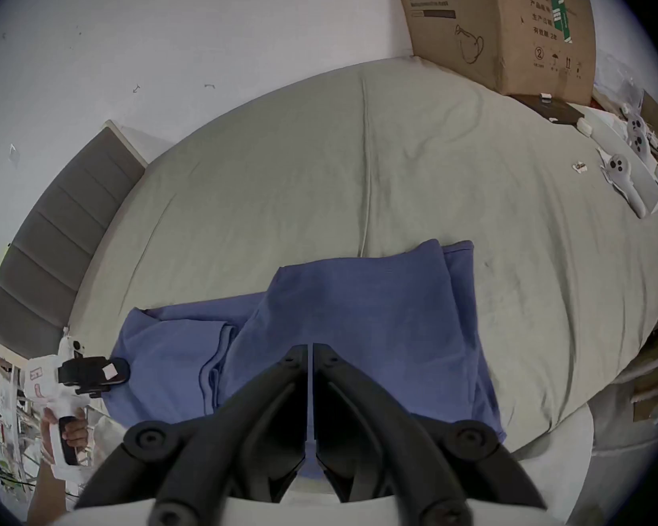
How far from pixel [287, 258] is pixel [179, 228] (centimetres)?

28.7 centimetres.

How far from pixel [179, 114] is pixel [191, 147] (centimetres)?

34.1 centimetres.

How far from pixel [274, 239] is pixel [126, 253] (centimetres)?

47.7 centimetres.

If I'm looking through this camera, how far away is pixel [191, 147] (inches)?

27.8 inches.

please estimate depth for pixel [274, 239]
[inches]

11.4 inches.

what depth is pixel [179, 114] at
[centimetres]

78.4 centimetres.

